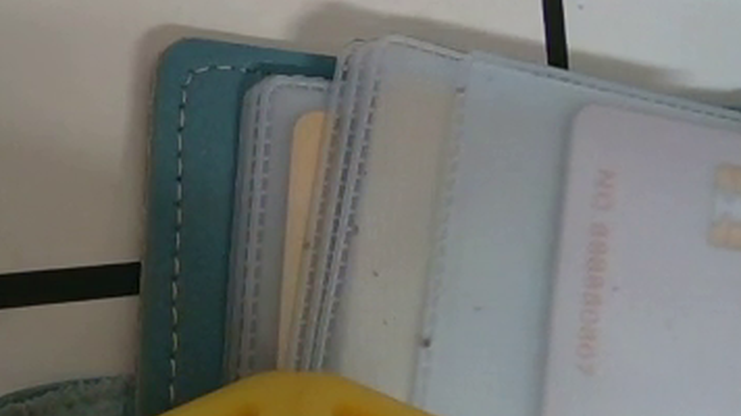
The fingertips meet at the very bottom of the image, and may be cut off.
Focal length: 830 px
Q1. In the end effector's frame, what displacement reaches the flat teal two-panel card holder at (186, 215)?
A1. Shift 1.3 cm left, 1.8 cm up and 1.3 cm forward.

